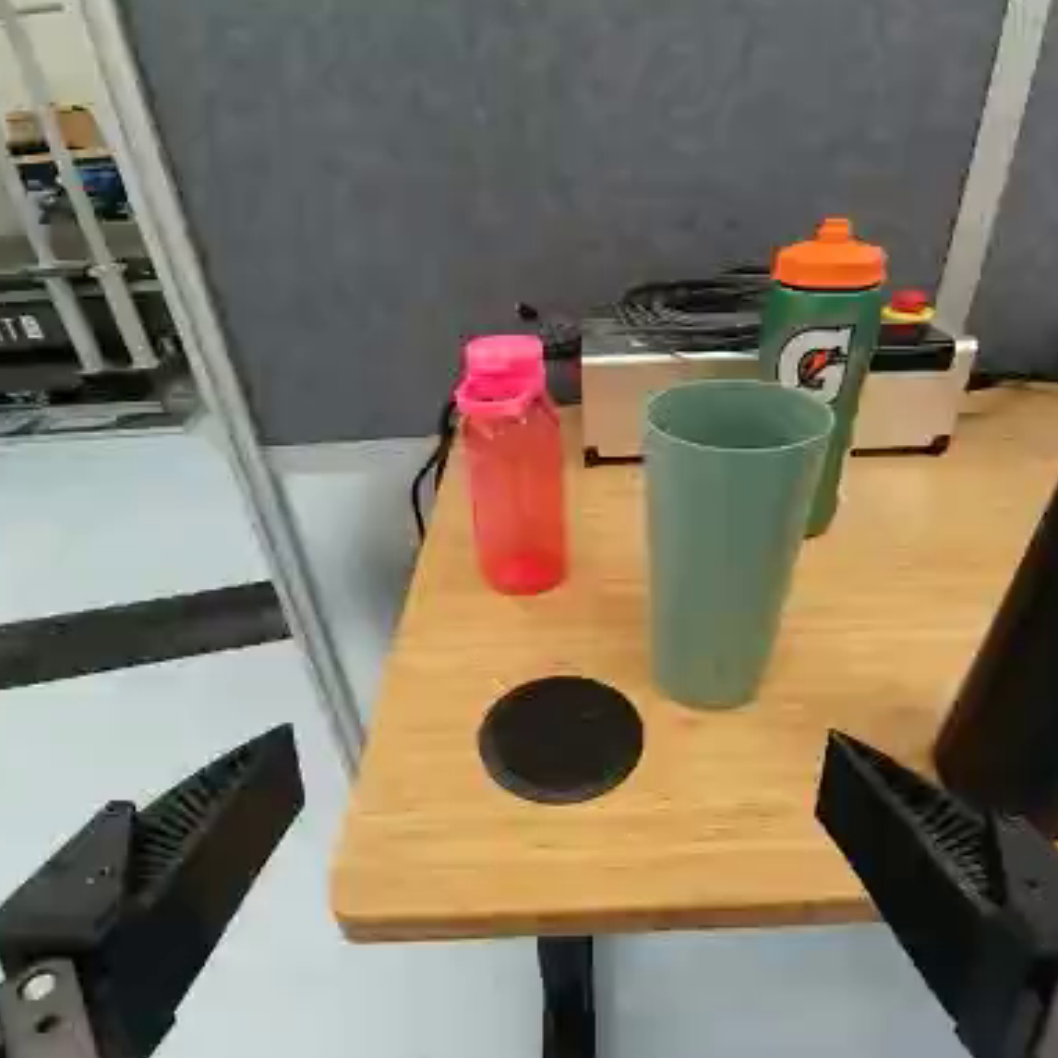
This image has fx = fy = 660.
The span of the pink bottle @ (x=513, y=491) from edge to edge is 62 mm.
The span of the black disc @ (x=560, y=743) from edge to edge is 93 mm.
Tip to tip, the pink bottle @ (x=513, y=491) measures about 176 mm.
Of the two, the cup @ (x=735, y=552) and the black disc @ (x=560, y=743), the one nearest the camera is the cup.
Of the box @ (x=918, y=405) and the pink bottle @ (x=513, y=491), the lower depth value goes to the pink bottle.
As far as I can tell, the orange-lidded bottle @ (x=829, y=344) is 432 mm from the camera.
